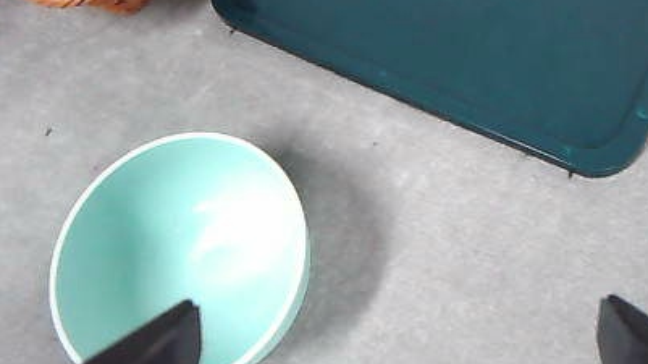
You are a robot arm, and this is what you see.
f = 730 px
> Left or right: where is the dark teal tray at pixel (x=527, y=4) relative to the jaws?
right
> how far left or right do the fingers have to go to be in line with the teal bowl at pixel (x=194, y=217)
It's 10.9 centimetres to the left.
> What is the depth gap between the gripper fingertips and the teal bowl, along the approach direction only?
24.5 centimetres ahead.
